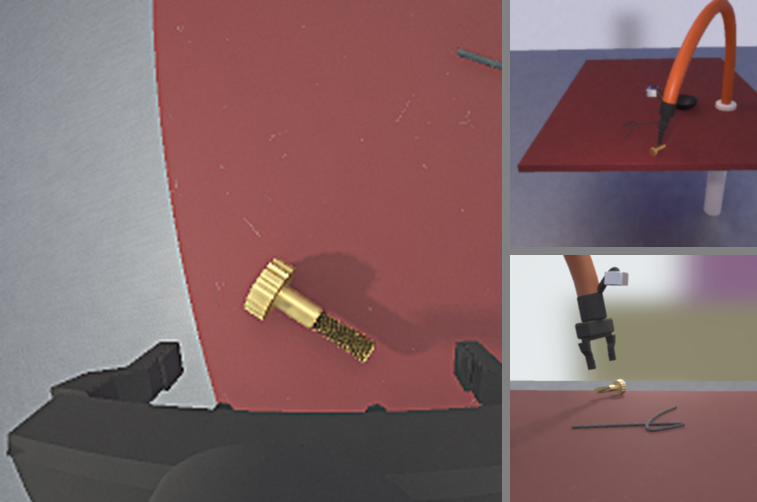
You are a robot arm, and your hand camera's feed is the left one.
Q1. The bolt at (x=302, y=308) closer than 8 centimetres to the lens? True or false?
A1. False

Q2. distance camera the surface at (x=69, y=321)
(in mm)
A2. 978 millimetres

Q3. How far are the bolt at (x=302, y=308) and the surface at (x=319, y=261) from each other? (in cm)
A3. 3.0 centimetres

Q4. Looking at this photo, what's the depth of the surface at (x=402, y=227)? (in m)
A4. 0.185 metres

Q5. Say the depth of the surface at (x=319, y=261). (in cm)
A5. 19.6 centimetres

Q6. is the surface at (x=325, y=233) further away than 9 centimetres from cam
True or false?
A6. True

